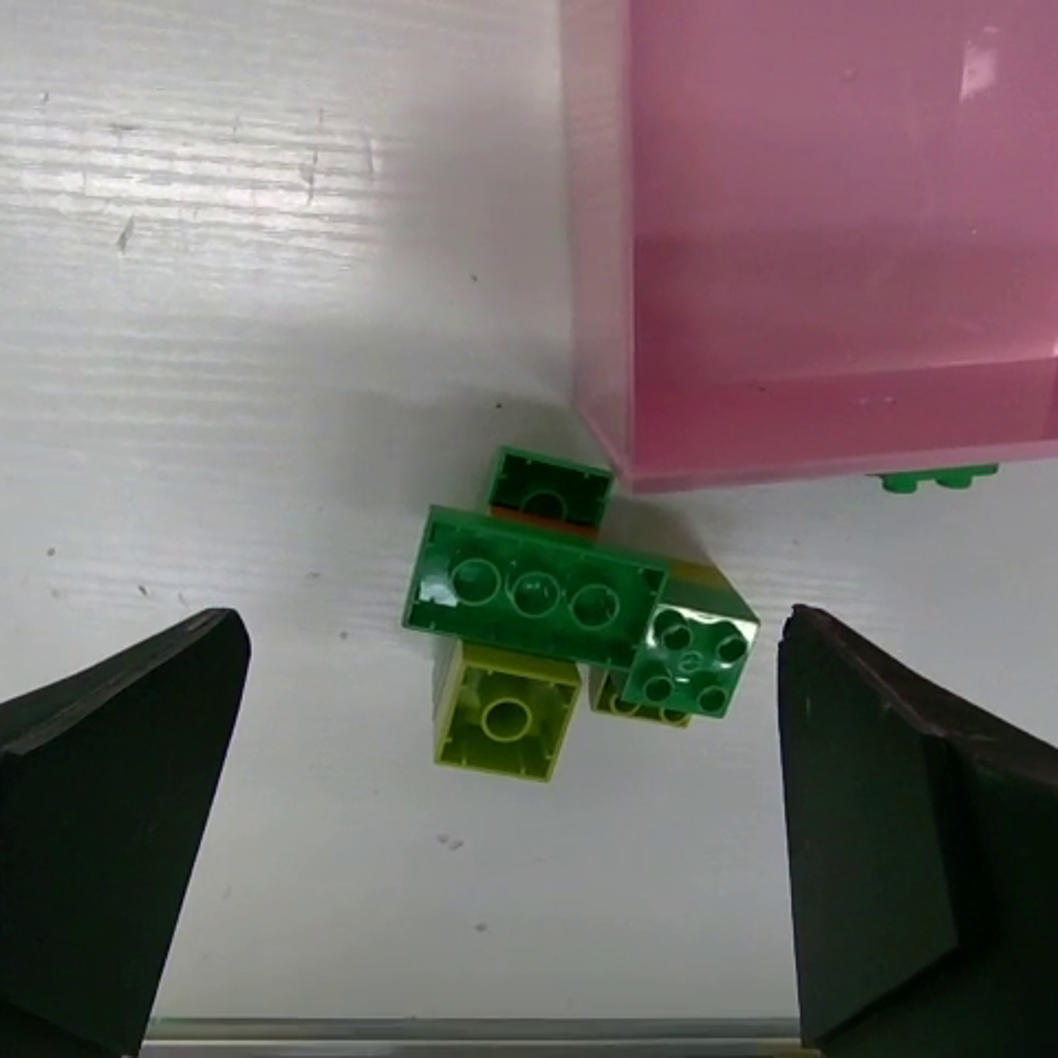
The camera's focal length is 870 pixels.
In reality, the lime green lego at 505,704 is 1.4 in wide.
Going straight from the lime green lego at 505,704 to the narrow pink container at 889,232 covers 6.5 in.
